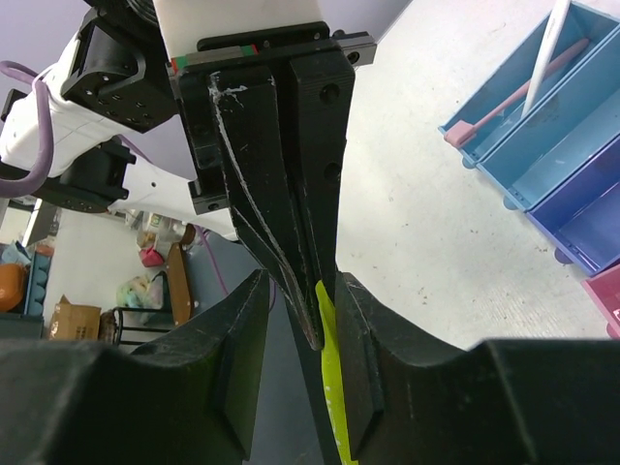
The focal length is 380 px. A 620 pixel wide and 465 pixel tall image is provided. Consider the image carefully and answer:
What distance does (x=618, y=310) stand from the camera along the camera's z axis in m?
0.315

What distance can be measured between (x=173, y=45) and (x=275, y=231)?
0.251 feet

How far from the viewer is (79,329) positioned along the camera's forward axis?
209.6 centimetres

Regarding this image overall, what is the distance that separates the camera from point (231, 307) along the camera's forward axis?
10.1 cm

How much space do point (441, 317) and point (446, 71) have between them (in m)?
0.352

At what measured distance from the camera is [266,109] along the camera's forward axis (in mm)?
132

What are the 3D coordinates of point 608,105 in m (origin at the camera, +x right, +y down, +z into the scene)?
(0.302, -0.126, 0.378)

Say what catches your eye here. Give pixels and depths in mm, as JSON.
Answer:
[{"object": "toothbrush", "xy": [554, 39], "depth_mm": 374}]

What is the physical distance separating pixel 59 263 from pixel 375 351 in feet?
9.585

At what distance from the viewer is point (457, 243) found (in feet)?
1.555

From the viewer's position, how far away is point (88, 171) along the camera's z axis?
0.425 m

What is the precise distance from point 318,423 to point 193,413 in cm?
58.3

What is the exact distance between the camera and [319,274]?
16.4 cm

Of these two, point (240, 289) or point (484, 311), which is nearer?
point (240, 289)

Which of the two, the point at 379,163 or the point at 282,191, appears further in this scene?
the point at 379,163

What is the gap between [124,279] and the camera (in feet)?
8.774

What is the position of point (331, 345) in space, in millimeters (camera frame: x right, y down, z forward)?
(10, 48, 159)

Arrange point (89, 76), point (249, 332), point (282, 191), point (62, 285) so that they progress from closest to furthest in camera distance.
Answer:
1. point (249, 332)
2. point (282, 191)
3. point (89, 76)
4. point (62, 285)
